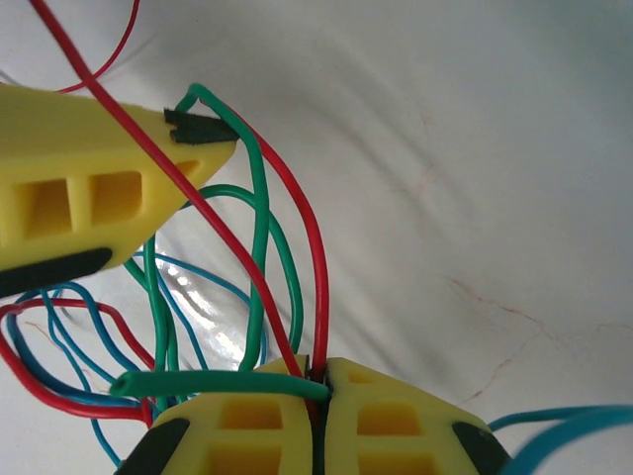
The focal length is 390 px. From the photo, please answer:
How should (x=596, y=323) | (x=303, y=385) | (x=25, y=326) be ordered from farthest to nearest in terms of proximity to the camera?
(x=25, y=326), (x=596, y=323), (x=303, y=385)

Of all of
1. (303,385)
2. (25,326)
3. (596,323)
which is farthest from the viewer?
(25,326)

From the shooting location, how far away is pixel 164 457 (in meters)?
0.053

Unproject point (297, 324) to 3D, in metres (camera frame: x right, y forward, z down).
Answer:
(-0.007, 0.153, 0.034)

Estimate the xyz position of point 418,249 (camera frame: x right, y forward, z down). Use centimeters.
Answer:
(4.0, 15.0, 0.5)

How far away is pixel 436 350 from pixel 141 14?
0.188 metres

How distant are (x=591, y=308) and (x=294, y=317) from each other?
0.110m

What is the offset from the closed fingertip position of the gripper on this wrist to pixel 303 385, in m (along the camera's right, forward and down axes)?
(-0.003, -0.024, -0.007)

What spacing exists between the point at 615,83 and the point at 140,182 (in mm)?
162

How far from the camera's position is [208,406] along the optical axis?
6.7 centimetres

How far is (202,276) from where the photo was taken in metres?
0.164

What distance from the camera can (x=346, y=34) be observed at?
0.154m

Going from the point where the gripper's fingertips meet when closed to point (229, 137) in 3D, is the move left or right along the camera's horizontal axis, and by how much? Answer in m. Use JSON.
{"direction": "left", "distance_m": 0.022}

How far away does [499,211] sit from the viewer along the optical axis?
145 millimetres

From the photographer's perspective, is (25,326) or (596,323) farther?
(25,326)

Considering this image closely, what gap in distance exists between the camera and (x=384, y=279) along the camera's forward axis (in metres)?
0.152

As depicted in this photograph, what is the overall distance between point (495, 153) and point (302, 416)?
0.123 metres

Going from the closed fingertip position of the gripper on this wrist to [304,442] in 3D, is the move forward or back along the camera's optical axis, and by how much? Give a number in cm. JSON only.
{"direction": "back", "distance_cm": 3.7}

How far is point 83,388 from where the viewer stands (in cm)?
17.4

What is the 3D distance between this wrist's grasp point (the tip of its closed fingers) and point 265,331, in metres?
0.070

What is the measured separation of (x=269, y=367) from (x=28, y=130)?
0.211 feet

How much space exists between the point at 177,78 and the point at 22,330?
13.6 centimetres

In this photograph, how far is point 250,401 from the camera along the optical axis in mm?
71

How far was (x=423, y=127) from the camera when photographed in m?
0.150

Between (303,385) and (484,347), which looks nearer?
(303,385)

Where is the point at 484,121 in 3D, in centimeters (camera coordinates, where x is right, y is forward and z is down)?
(6.4, 14.6, -4.4)

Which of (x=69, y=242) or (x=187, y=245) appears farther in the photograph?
(x=187, y=245)
